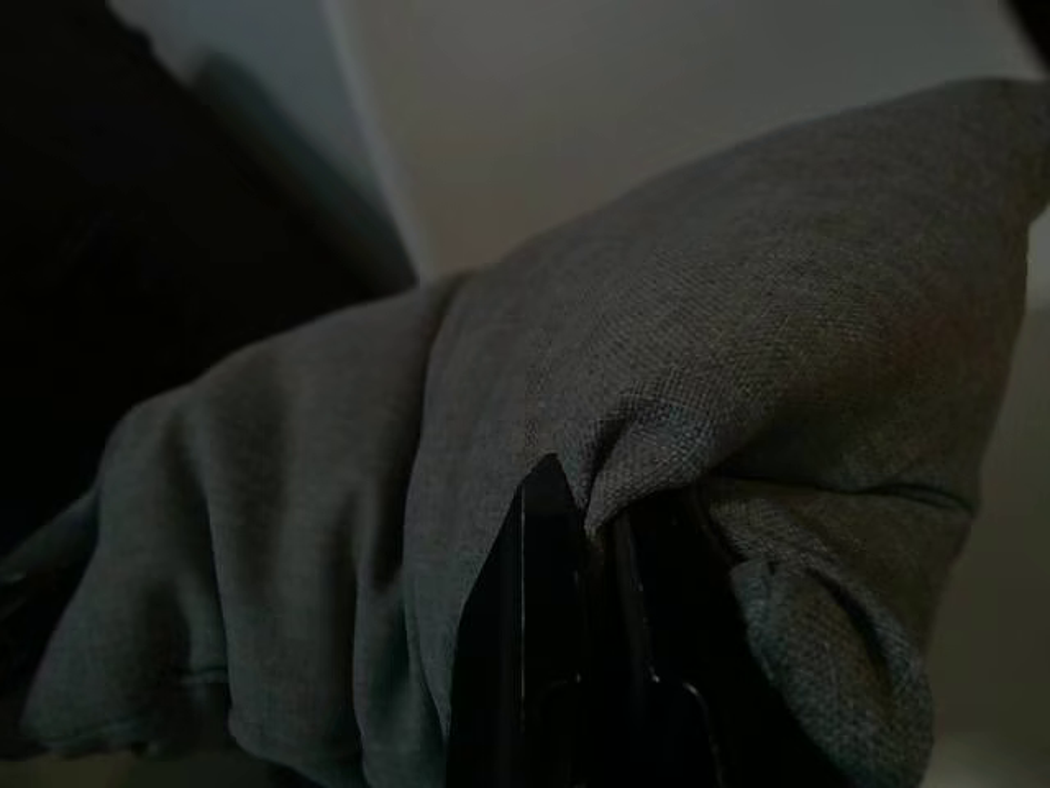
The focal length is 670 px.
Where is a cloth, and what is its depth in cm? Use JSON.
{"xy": [689, 380], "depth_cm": 8.6}
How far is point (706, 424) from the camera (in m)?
0.084
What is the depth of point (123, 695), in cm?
15.1
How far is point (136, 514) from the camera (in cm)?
15.7
